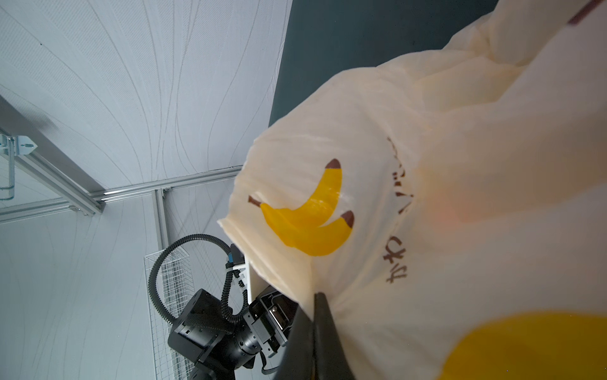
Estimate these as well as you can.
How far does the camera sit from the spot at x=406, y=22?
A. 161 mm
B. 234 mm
B
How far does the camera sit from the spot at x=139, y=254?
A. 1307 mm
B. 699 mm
B
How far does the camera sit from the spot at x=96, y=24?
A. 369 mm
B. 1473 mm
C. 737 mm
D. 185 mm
A
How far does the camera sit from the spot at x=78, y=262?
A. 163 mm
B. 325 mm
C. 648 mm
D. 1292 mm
C
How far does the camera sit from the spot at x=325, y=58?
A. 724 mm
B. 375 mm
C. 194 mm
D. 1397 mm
B
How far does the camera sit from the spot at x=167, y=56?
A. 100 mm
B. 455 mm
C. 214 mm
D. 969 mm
B
